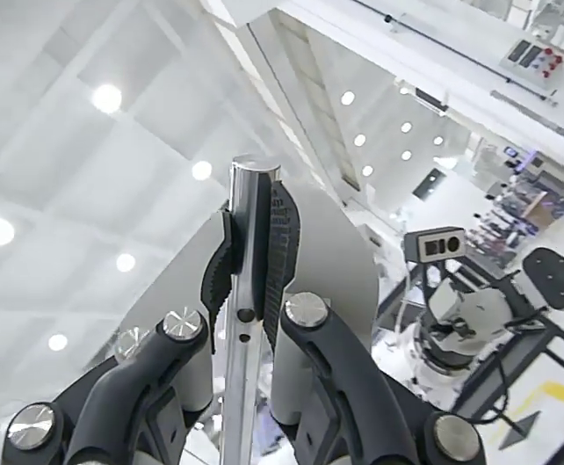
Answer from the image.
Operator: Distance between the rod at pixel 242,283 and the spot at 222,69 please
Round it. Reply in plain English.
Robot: distance from the rod at pixel 242,283 to the spot at 222,69 is roughly 4.3 meters
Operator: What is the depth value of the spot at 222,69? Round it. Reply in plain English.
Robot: The distance between the lens and the spot at 222,69 is 4.1 meters.
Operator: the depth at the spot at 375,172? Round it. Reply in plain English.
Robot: From the lens, the spot at 375,172 is about 6.4 meters away.
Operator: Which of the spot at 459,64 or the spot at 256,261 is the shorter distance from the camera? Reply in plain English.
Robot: Comparing the spot at 459,64 with the spot at 256,261, the nearer to the camera is the spot at 256,261.
